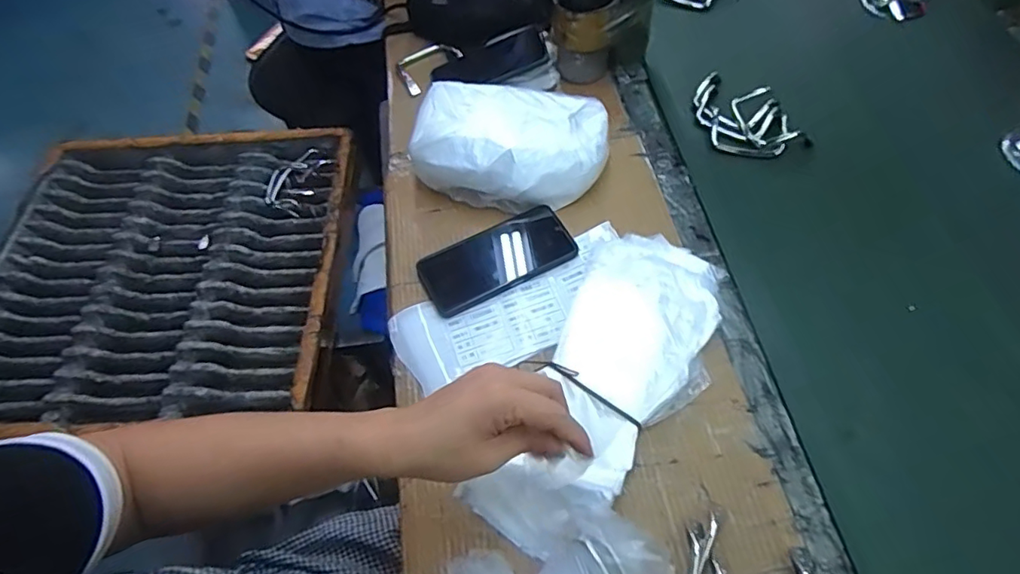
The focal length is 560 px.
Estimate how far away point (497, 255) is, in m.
0.603
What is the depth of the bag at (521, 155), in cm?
64.4
